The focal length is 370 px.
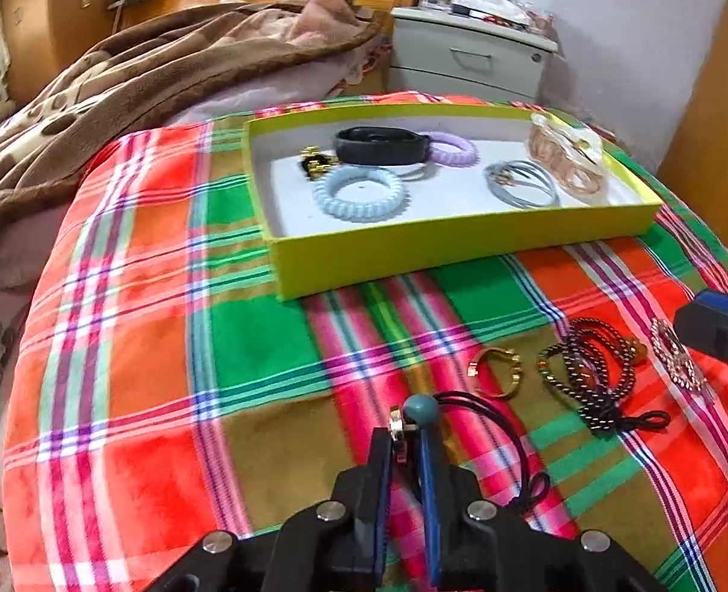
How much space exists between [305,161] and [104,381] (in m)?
0.17

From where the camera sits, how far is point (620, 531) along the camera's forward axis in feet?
0.31

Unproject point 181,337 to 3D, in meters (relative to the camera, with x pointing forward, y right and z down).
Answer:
(0.148, -0.081, 0.016)

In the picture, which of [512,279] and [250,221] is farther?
[250,221]

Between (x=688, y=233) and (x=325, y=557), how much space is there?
38.2 centimetres

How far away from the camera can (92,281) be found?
0.17 metres

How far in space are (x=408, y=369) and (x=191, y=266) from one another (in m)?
0.12

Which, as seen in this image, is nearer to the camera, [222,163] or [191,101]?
[222,163]

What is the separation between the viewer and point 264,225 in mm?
147

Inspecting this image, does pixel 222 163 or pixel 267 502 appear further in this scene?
pixel 222 163

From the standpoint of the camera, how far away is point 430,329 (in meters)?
0.16

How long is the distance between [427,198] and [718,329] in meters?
0.17

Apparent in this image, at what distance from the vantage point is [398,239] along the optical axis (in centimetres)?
15.7

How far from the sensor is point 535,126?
26.3cm

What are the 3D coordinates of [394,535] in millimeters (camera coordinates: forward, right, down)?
(101, 8, 77)

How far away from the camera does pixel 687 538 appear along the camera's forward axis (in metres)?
0.08

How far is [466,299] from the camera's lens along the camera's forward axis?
171mm

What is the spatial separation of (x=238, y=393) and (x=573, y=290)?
0.569ft

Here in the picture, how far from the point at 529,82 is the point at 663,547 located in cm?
94.9

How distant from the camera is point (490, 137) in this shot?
0.980 feet

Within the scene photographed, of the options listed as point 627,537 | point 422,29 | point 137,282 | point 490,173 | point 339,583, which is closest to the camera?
point 339,583

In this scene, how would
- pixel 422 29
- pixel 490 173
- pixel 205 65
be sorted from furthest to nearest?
pixel 422 29
pixel 205 65
pixel 490 173

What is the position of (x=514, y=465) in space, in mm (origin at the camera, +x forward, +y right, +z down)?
(117, 55, 62)
